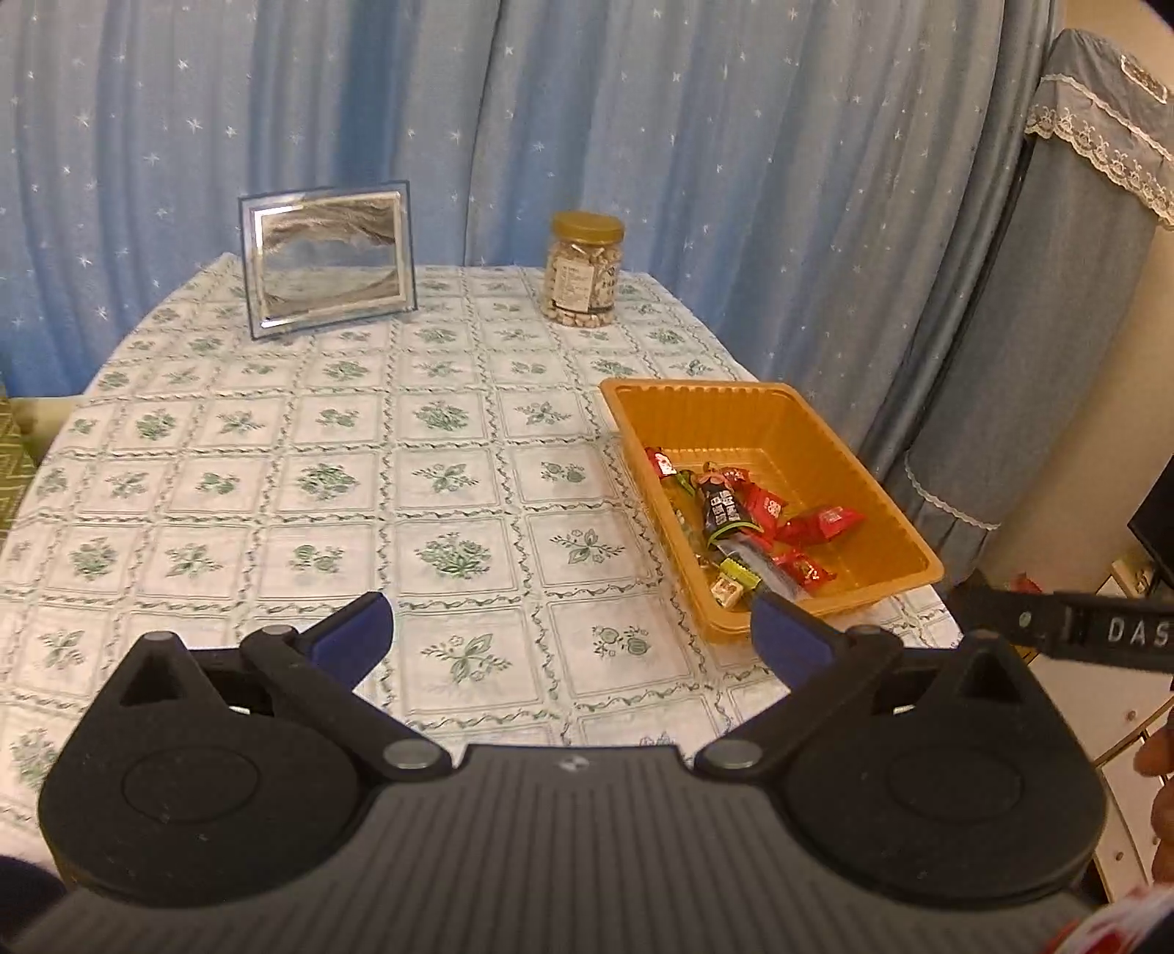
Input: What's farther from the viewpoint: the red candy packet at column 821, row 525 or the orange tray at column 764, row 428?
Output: the orange tray
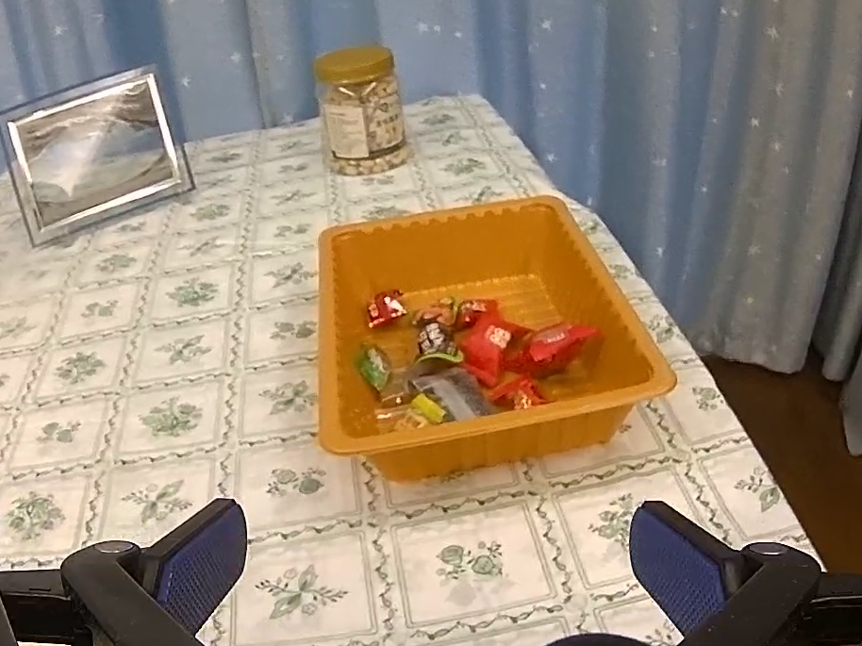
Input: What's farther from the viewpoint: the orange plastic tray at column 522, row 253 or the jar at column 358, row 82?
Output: the jar
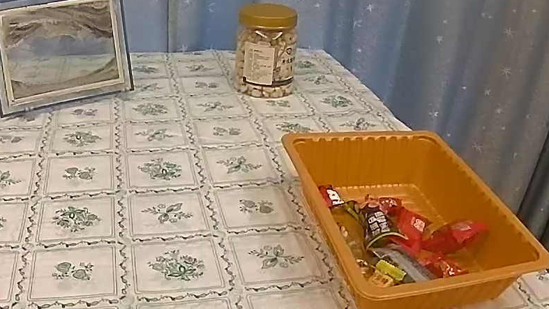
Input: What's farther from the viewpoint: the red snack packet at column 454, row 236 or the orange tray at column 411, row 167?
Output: the orange tray
